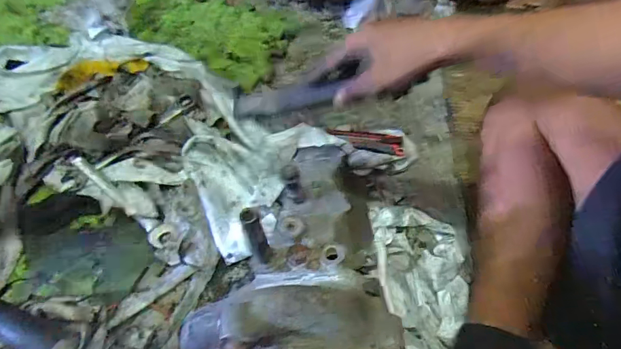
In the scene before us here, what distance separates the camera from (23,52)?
0.658 m

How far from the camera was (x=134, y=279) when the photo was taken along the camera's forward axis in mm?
499

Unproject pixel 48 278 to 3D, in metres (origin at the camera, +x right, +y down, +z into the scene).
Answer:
(-0.312, 0.123, 0.495)

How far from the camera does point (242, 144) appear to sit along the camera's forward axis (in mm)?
593

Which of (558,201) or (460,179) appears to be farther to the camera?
(460,179)

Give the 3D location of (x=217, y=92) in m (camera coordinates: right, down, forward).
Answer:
(-0.144, -0.126, 0.640)

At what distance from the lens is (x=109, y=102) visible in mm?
586

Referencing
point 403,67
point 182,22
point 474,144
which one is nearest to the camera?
point 403,67

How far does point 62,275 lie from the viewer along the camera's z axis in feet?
1.632

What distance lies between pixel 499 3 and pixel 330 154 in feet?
1.835

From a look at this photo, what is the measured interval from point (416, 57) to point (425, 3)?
1.419ft

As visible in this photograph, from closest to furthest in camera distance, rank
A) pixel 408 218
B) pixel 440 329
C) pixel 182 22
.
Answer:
pixel 440 329 < pixel 408 218 < pixel 182 22

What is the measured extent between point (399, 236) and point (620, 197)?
0.816 ft

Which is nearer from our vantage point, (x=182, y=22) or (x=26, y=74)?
(x=26, y=74)

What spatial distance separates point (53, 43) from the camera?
27.13 inches

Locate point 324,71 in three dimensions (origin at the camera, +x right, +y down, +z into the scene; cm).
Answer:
(2.4, -17.7, 71.6)

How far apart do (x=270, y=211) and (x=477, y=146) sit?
12.96 inches

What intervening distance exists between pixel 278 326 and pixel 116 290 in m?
0.260

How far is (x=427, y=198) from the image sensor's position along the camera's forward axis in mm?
576

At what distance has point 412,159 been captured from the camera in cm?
61.5

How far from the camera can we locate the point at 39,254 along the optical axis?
508 millimetres

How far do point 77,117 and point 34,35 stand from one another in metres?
0.258

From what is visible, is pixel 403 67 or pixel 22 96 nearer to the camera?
pixel 403 67
